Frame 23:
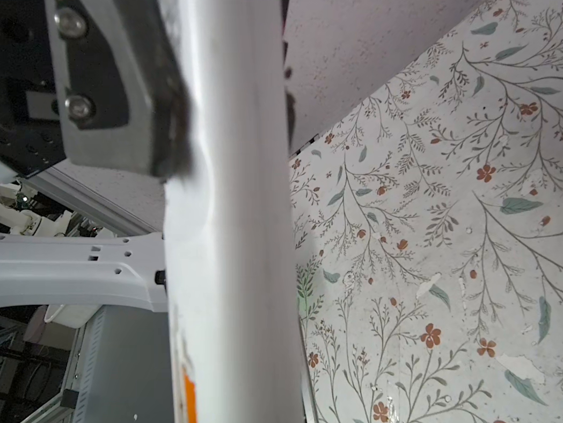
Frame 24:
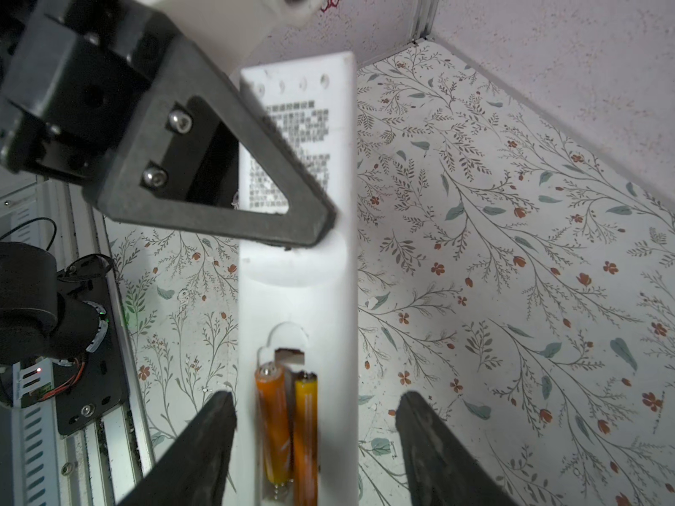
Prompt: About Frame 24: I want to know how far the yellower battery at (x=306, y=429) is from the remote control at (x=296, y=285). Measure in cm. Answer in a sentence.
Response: The vector from the yellower battery at (x=306, y=429) to the remote control at (x=296, y=285) has a length of 4.9 cm.

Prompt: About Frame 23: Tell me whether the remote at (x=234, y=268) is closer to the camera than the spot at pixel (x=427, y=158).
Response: yes

